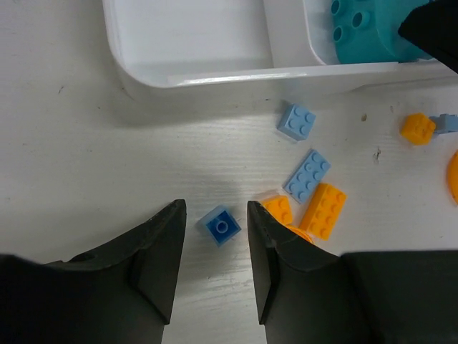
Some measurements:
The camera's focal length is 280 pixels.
<question>With x set to the tiny blue lego near column 222, row 225's center column, would img[:, :x] contain the small blue brick near column 298, row 120's center?</question>
<answer>no</answer>
<question>Working leftmost-first in the camera view, which should be grasped before the other, the tiny blue lego near column 222, row 225 or the small blue brick near column 298, row 120?</question>
<answer>the tiny blue lego</answer>
